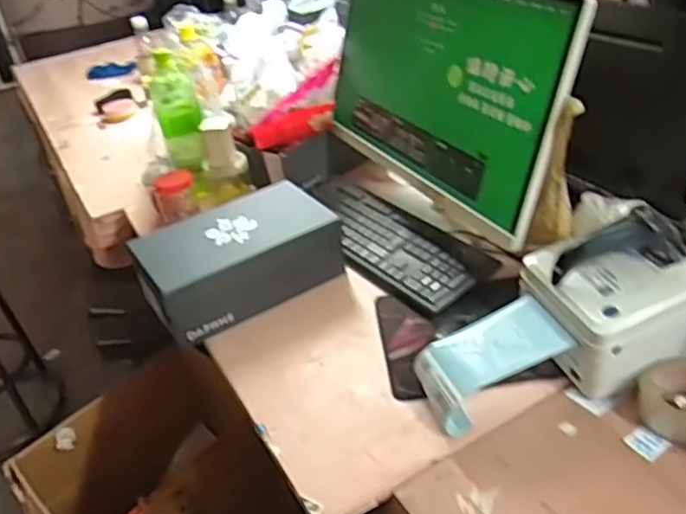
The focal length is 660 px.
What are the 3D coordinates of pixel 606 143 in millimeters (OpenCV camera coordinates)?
(399, -173, 997)

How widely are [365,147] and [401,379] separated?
510 millimetres

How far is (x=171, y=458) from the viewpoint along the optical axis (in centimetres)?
154.7

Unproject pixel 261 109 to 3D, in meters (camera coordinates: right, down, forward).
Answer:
(-0.158, -0.287, 1.279)

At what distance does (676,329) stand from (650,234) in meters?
0.13

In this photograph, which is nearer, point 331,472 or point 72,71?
point 331,472

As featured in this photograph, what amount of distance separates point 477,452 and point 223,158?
0.73 meters

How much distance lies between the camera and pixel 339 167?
4.310 feet

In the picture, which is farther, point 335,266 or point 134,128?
point 134,128

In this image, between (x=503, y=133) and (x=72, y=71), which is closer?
(x=503, y=133)

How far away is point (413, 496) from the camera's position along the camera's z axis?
0.75m

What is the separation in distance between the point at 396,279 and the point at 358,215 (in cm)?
17.9

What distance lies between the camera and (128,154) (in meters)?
1.62

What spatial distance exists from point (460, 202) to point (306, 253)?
25.1 centimetres

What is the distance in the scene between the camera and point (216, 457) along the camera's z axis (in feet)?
4.73

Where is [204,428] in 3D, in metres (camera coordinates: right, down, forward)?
(-0.320, 0.398, 1.557)

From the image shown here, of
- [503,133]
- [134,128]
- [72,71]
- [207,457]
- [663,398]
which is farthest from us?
[72,71]

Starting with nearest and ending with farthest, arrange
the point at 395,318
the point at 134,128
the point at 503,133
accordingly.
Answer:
the point at 503,133, the point at 395,318, the point at 134,128

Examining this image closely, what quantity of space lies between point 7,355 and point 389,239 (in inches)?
48.92

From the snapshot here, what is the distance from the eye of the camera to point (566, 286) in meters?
0.80

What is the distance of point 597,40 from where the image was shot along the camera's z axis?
93.2 cm

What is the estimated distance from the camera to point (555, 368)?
33.72 inches

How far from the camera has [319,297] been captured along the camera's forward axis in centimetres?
106.4
